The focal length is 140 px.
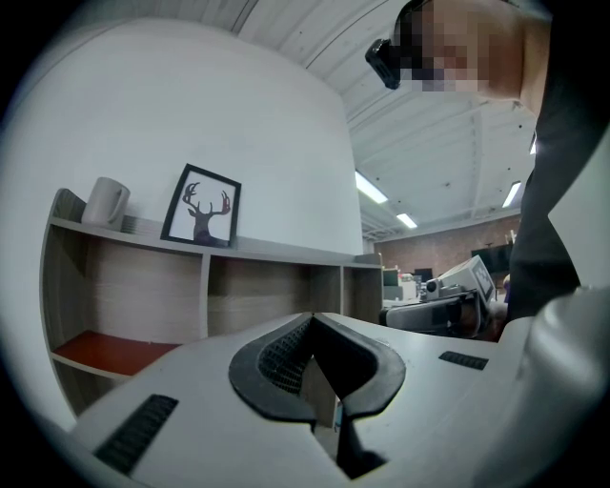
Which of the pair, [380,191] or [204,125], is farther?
[380,191]

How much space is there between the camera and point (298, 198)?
49.8 cm

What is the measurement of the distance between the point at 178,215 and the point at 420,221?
5.516m

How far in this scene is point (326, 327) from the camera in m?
0.094

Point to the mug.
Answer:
(106, 203)

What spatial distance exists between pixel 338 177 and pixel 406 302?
7.878 feet

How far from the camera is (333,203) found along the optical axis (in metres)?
0.618

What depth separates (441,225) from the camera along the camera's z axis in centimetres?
362.1

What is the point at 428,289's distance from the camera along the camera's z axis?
0.624 ft

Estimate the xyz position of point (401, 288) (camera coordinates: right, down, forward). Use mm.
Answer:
(1576, 759, 2164)

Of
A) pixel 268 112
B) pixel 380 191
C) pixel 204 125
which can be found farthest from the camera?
pixel 380 191

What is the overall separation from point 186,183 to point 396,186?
3.217 m

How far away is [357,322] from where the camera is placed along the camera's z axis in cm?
9.0

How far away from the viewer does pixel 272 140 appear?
1.521ft

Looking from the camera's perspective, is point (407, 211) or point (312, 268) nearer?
point (312, 268)

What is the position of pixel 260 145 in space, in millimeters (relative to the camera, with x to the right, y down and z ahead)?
(-168, -343, 431)

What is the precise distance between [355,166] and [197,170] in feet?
7.550

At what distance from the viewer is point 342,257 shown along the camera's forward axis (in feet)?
1.920
